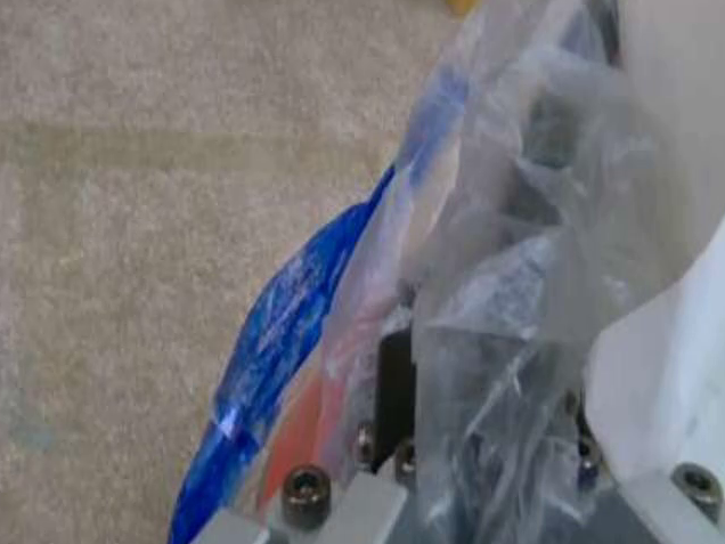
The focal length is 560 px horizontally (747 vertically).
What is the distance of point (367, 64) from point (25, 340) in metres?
0.474

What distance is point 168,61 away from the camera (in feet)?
2.011

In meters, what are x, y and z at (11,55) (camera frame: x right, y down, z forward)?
(-0.321, -0.148, 0.548)

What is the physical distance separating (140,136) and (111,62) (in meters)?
0.089

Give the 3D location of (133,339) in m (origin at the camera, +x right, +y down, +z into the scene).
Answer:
(-0.168, 0.038, 0.423)

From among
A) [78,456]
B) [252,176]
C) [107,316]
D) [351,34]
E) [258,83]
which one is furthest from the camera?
[351,34]

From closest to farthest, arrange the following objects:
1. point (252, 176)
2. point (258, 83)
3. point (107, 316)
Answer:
point (107, 316), point (252, 176), point (258, 83)

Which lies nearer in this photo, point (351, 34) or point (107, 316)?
point (107, 316)

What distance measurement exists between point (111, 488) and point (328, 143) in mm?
356

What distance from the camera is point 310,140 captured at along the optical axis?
0.614 m

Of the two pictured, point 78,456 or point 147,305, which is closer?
point 78,456

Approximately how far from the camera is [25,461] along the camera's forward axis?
355 mm

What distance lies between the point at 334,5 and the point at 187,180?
360 millimetres

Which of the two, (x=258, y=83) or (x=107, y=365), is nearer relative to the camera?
(x=107, y=365)

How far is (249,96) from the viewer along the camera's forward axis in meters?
0.623

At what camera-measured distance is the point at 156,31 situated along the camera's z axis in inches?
24.95

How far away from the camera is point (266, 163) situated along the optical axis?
572 millimetres

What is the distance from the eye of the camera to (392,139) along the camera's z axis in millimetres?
657

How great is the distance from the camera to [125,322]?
43.0cm

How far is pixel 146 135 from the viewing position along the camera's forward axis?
0.544 m

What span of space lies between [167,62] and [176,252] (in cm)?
21.0

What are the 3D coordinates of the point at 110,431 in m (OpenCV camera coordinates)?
(-0.168, 0.080, 0.380)

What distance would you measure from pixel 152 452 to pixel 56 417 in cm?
6.2
